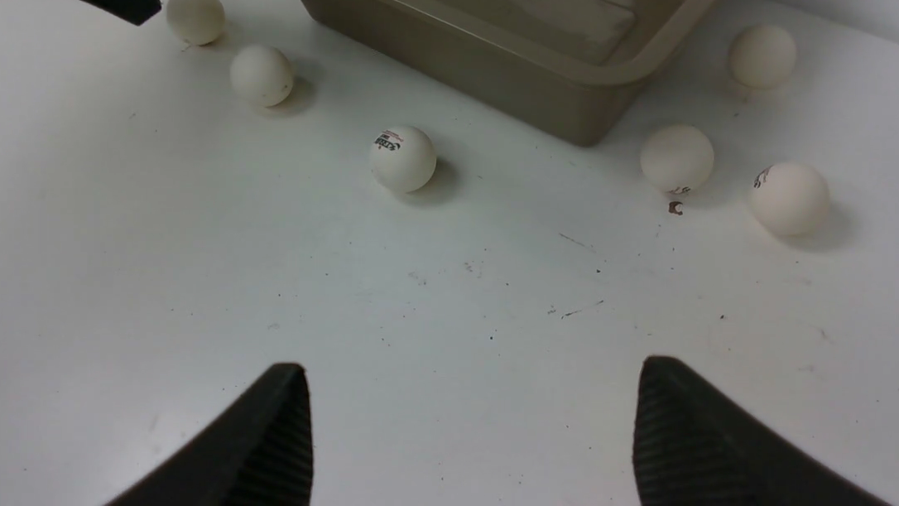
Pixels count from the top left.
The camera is 36.2 cm above the table.
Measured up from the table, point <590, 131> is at 2.4 cm.
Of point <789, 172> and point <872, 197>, point <872, 197> is lower.
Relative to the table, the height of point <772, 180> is 3.1 cm.
